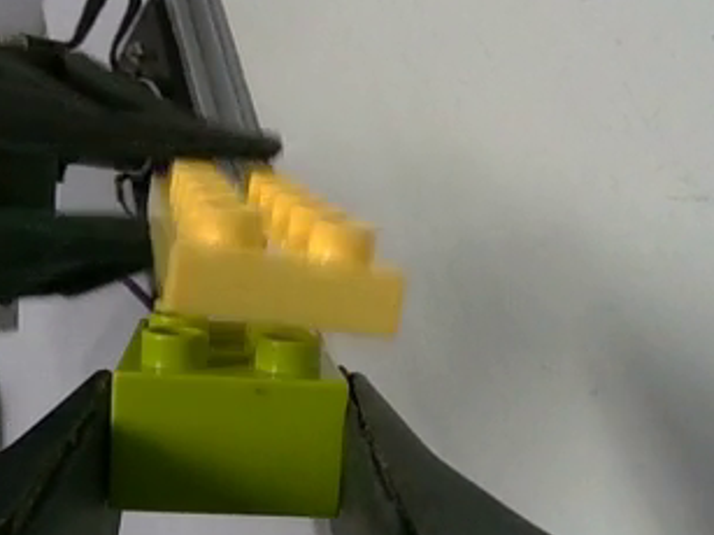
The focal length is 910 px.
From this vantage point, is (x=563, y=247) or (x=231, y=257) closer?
(x=231, y=257)

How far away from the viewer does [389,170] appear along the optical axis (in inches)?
16.82

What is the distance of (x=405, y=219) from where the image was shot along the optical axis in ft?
1.36

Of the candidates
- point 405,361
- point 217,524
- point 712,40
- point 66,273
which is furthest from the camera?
point 217,524

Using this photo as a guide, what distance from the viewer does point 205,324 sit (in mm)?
134

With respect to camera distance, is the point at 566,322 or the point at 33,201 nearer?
the point at 33,201

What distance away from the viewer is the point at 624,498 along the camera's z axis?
12.30 inches

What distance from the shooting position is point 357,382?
0.14 meters

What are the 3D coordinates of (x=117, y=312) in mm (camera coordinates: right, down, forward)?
(-181, 34, 674)

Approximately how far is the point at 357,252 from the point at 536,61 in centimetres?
25.1

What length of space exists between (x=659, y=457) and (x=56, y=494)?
0.25 meters

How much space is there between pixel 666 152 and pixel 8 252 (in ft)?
0.71

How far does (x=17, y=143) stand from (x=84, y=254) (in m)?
0.03

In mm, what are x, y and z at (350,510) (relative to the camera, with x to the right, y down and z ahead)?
(-1, 31, 117)

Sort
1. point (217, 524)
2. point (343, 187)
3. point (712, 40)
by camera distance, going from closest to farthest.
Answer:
point (712, 40), point (343, 187), point (217, 524)

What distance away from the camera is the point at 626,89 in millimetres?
325

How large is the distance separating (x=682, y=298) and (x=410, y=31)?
0.19 metres

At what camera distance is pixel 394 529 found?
0.281 feet

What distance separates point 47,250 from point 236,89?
0.38 m

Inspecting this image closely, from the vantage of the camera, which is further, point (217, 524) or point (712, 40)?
point (217, 524)

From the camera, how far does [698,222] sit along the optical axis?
0.30 meters

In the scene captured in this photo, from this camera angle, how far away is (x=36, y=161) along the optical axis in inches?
8.31

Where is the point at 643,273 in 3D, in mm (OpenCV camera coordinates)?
(95, 2, 314)
